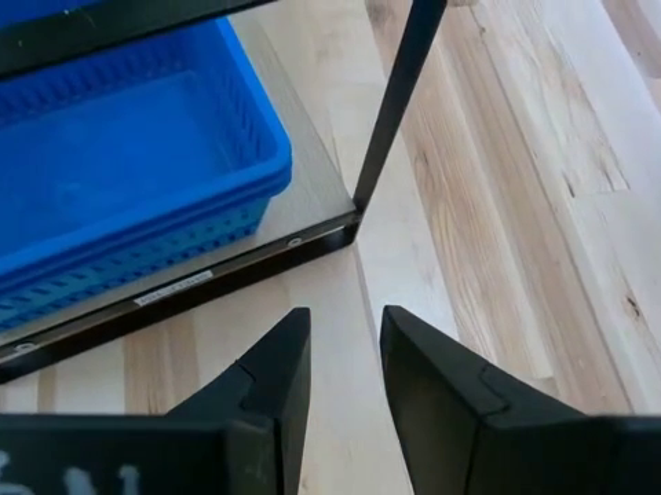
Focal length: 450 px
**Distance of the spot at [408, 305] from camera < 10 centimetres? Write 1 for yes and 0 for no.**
0

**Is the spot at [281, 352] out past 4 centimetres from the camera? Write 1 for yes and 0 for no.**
1

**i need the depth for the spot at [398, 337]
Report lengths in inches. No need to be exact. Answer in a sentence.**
The spot at [398, 337] has a depth from the camera of 3 inches.

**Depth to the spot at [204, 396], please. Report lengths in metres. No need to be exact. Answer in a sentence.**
The spot at [204, 396] sits 0.06 metres from the camera.

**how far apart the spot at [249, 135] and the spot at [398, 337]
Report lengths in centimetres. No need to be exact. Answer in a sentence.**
The segment joining the spot at [249, 135] and the spot at [398, 337] has a length of 10 centimetres.

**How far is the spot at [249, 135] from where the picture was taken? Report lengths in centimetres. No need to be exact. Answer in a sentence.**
The z-distance from the camera to the spot at [249, 135] is 16 centimetres.

